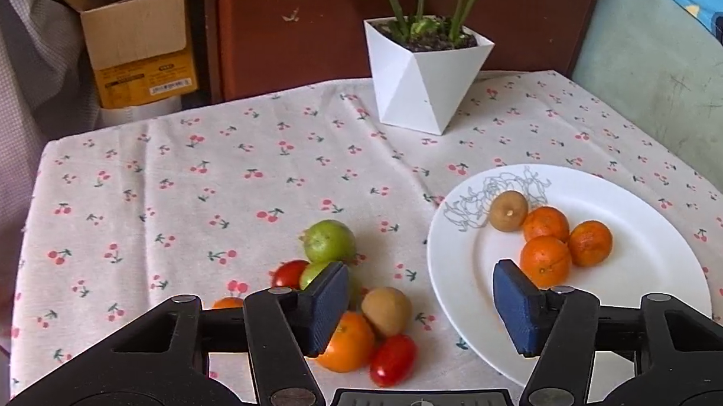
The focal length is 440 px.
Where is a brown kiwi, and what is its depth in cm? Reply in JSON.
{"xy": [386, 310], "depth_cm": 21.9}
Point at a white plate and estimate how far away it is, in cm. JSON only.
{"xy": [647, 264], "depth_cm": 29.2}
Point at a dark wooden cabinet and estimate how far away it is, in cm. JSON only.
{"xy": [316, 16], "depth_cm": 37.2}
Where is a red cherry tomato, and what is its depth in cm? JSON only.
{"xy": [392, 359], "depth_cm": 20.1}
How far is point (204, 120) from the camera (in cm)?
35.4
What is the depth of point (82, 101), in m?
0.420
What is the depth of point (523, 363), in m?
0.212
